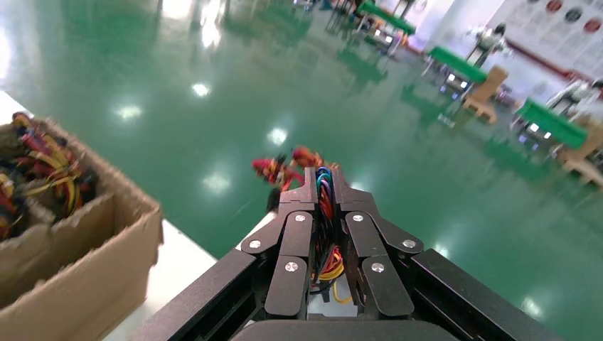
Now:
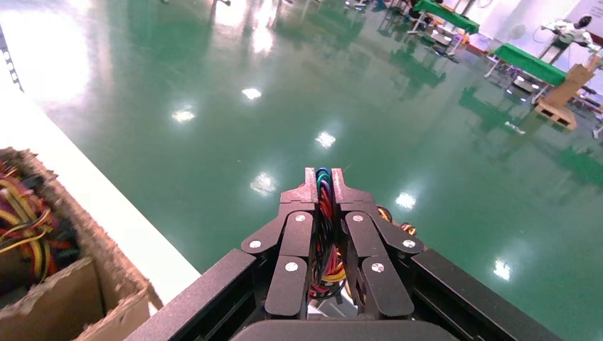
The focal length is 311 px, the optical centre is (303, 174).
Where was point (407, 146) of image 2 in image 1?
[353, 137]
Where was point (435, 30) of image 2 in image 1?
[377, 31]
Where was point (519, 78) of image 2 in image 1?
[450, 77]
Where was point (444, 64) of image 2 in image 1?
[386, 63]
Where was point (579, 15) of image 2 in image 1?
[497, 22]
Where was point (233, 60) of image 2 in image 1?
[182, 54]
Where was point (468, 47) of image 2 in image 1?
[406, 48]
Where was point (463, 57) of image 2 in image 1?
[402, 57]
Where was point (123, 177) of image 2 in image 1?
hidden
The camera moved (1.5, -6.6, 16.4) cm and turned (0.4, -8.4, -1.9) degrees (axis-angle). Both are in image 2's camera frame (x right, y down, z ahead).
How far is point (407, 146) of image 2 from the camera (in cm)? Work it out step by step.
Same point in image 1: (353, 137)
Lens distortion: small
Without the rotation = (353, 137) rotated by (-0.4, 8.4, 1.9) degrees = (402, 140)
Shift in y = 140 - 146 = -6 px, too small to triangulate
Depth by eye ≈ 256.2 cm
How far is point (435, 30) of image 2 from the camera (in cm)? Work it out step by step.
Same point in image 1: (377, 31)
Lens distortion: small
Without the rotation = (377, 31) rotated by (-0.4, 8.4, 1.9) degrees = (432, 30)
Shift in x = 432 - 435 = -3 px, too small to triangulate
Depth by eye ≈ 534.9 cm
